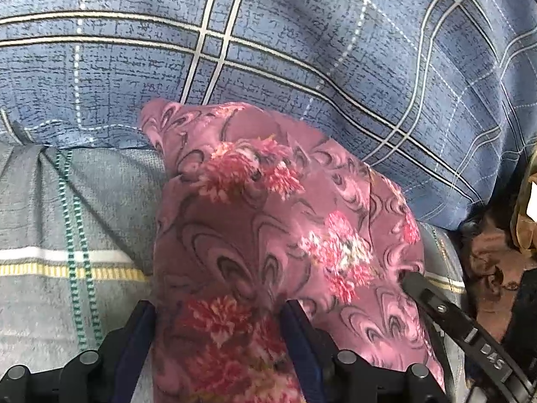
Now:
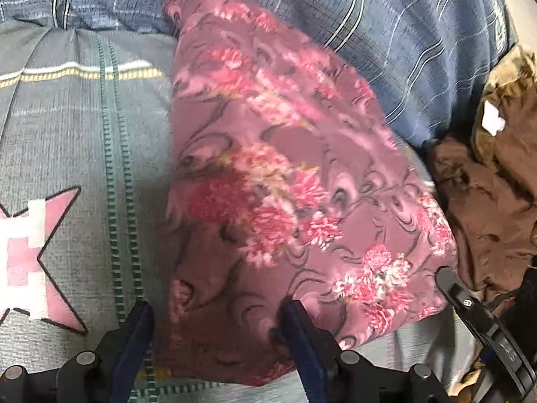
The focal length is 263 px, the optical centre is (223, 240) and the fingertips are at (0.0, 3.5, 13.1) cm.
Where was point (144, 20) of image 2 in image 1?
[125, 134]
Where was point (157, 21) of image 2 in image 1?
[141, 134]
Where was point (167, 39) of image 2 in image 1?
[155, 157]
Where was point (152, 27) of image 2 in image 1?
[138, 140]
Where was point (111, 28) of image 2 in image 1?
[85, 145]
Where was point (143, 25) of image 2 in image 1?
[125, 139]
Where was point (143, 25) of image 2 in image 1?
[125, 138]
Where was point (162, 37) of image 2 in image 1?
[151, 154]
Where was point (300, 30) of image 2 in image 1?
[334, 138]
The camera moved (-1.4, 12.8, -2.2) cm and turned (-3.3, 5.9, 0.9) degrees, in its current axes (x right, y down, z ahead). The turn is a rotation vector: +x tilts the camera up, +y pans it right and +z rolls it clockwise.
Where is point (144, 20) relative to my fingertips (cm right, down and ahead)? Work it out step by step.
Same point in image 1: (125, 134)
Lens distortion: too large to triangulate
Depth ≈ 17.7 cm
Right of the camera ≈ -7.5 cm
Down from the camera ≈ -20.9 cm
Offset = (right, down, depth) - fingertips = (-7.5, -20.9, 17.7) - (0.0, 3.5, 13.1) = (-7.5, -24.4, 4.6) cm
If I closed now, would that point be between the fingertips? no
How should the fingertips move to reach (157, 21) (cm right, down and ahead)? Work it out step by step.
Same point in image 1: (141, 134)
Lens distortion: too large to triangulate
Depth ≈ 18.1 cm
Right of the camera ≈ -6.3 cm
Down from the camera ≈ -20.9 cm
Offset = (right, down, depth) - fingertips = (-6.3, -20.9, 18.1) - (0.0, 3.5, 13.1) = (-6.3, -24.4, 5.0) cm
If I closed now, would that point be between the fingertips? no
